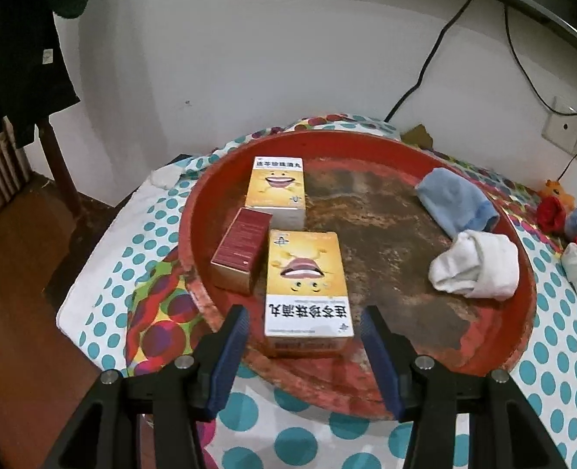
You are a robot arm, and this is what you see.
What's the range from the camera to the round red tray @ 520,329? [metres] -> 0.129 m
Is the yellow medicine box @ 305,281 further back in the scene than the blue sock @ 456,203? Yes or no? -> No
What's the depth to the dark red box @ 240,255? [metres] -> 0.176 m
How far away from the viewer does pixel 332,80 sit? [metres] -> 0.406 m
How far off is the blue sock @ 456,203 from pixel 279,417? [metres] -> 0.252 m
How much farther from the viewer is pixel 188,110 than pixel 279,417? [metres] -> 0.427 m
